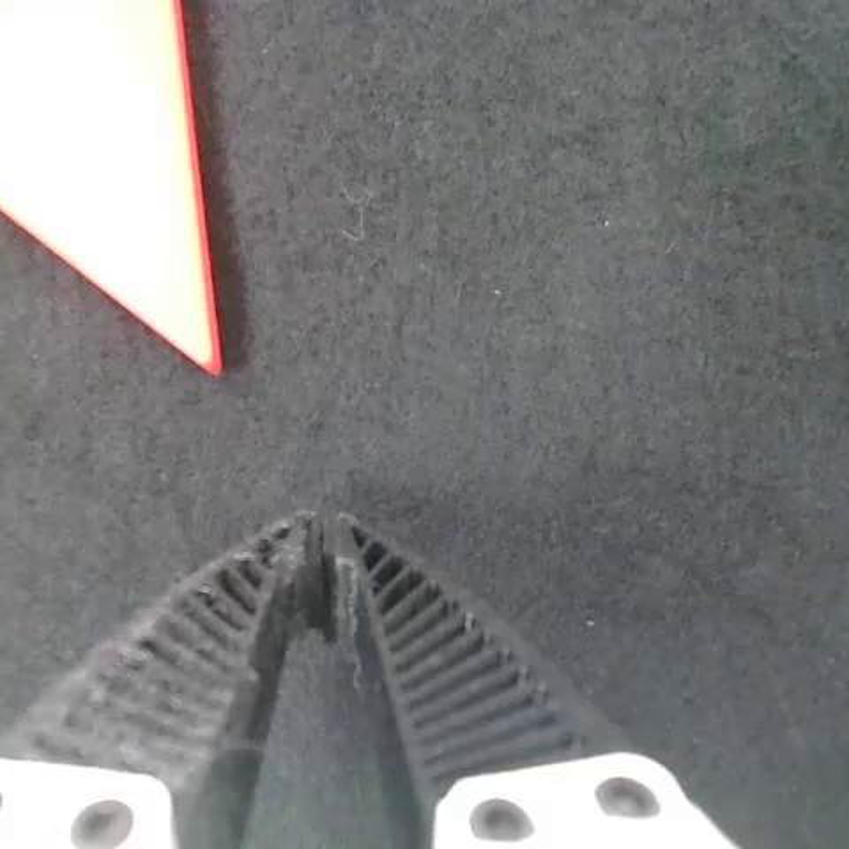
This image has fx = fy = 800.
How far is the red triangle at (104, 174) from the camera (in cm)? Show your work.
True span ≈ 4.1 cm
Edge pixels: (48, 247), (188, 67)
Span in the image = sqrt((188 - 48)^2 + (247 - 67)^2) = 228 px
Depth = focal length * true span / span in the image = 800 * 4.1 / 228 = 14.4 cm
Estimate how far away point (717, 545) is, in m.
0.15
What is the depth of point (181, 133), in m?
0.14
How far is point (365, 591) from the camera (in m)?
0.11
